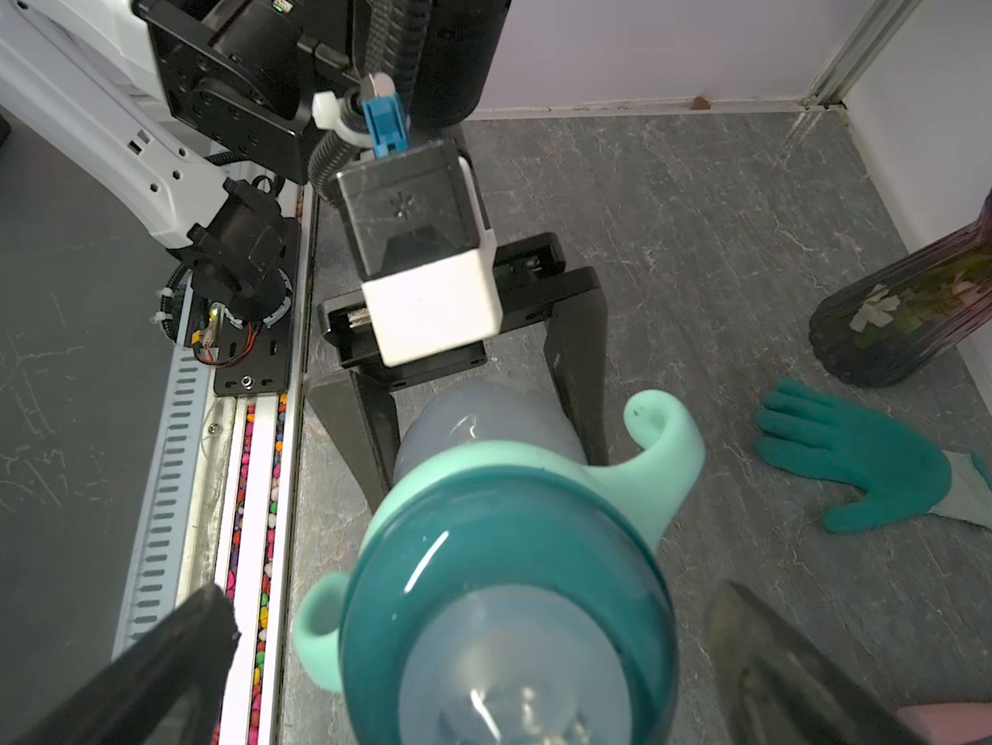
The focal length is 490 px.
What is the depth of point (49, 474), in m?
0.46
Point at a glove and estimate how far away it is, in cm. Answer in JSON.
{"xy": [827, 437], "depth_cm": 47.5}
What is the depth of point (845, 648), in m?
0.42
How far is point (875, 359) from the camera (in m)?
0.48
